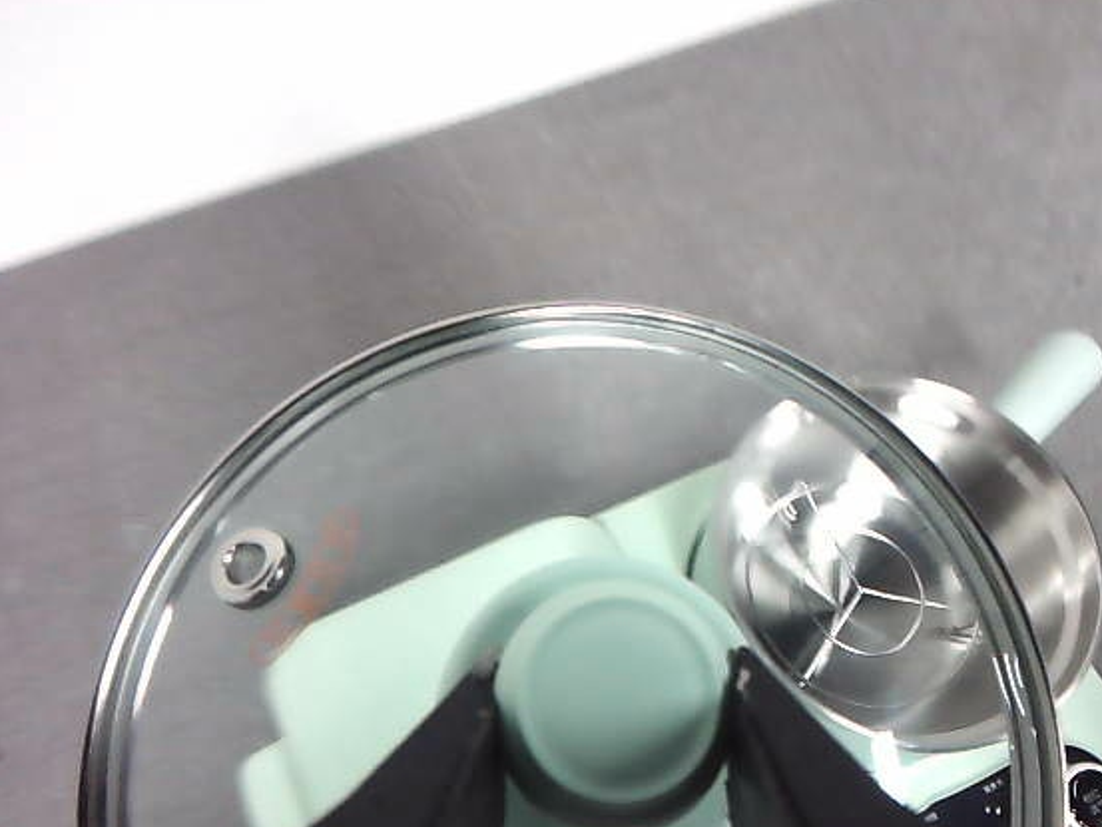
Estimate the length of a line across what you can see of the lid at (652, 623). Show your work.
Actual size ≈ 15.3 cm
Endpoints: (125, 615), (1028, 629)
Size in the image = √((1028 - 125)² + (629 - 615)²) = 903 px
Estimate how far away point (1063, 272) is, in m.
0.60
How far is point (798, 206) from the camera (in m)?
0.61
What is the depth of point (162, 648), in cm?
14.9
